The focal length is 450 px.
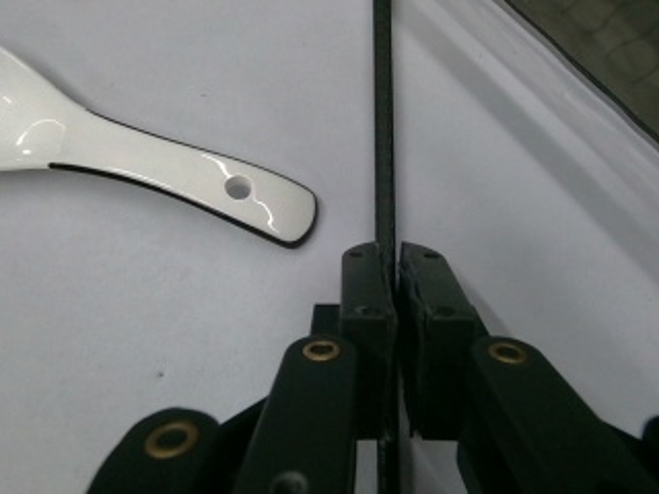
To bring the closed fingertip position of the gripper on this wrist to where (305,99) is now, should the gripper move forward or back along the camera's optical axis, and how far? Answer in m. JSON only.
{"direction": "forward", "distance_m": 0.020}

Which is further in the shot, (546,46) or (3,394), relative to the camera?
(546,46)

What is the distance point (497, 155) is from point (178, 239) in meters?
0.090

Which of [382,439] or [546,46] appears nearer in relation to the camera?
[382,439]

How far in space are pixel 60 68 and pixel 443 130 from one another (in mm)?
120

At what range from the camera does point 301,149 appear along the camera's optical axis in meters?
0.127

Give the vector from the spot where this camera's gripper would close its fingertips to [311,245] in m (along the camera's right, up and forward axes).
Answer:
(-0.017, 0.009, 0.005)

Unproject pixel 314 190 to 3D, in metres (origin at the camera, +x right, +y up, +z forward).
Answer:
(-0.004, 0.015, 0.122)

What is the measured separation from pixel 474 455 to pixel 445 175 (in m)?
0.075

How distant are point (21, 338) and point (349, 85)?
11.1 centimetres

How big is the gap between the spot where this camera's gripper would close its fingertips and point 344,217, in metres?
0.020

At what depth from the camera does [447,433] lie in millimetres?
75

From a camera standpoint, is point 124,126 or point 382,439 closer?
point 382,439

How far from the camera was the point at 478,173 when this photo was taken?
0.399ft

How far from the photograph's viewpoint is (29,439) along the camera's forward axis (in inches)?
4.14

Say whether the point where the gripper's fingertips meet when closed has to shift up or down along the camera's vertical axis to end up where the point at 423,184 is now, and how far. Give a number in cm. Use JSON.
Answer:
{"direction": "up", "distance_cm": 2.6}

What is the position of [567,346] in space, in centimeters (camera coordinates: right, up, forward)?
(5.7, -2.4, 10.5)

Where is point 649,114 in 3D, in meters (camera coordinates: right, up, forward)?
(0.087, 0.036, 0.118)

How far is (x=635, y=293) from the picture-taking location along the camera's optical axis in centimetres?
10.8

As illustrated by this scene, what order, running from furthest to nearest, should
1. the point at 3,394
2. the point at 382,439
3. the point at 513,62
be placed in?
1. the point at 513,62
2. the point at 3,394
3. the point at 382,439

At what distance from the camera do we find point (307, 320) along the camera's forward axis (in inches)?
4.36

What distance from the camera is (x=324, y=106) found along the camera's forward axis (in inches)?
5.17

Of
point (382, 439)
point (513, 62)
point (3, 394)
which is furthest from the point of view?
point (513, 62)

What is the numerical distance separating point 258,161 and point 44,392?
0.079m

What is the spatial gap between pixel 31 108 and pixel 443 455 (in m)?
0.134

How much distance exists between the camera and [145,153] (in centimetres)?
12.1

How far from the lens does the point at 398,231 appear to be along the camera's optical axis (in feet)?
0.375
